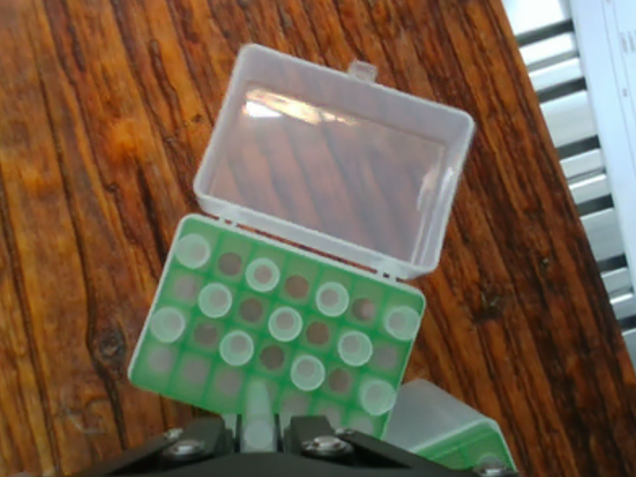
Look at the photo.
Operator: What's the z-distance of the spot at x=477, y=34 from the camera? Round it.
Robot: 20 inches
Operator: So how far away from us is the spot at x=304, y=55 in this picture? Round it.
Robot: 19 inches
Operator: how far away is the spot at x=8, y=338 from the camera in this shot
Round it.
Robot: 18 inches
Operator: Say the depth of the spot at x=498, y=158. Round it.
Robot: 20 inches
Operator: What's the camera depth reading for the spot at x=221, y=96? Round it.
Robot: 19 inches
